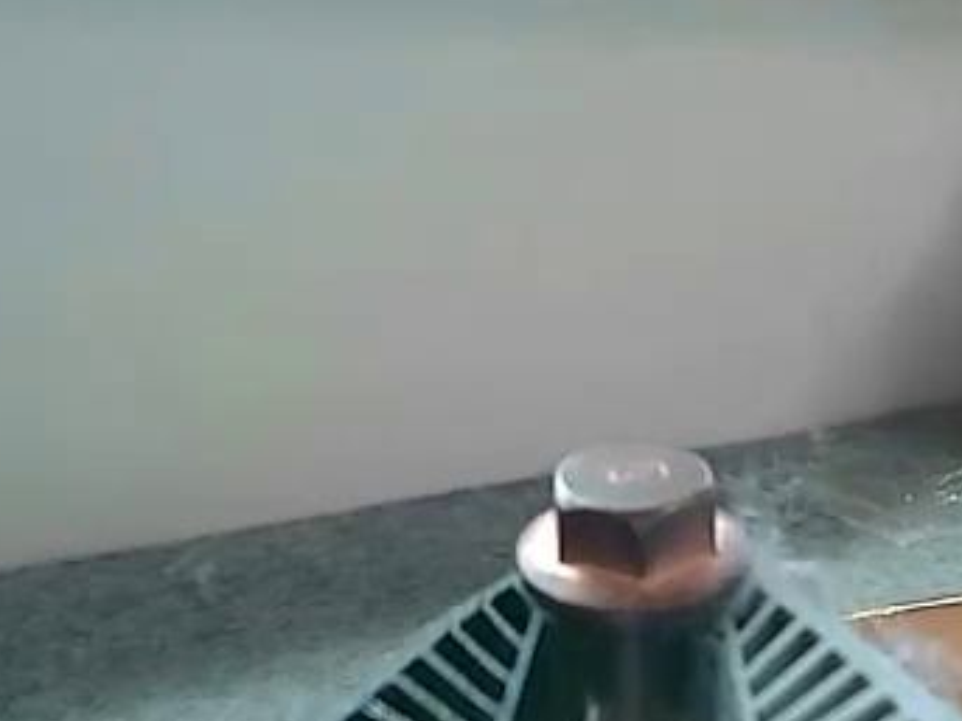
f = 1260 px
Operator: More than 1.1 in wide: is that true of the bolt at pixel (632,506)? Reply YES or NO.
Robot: NO
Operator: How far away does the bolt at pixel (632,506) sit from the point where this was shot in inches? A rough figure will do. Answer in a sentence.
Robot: It's about 5 in away.
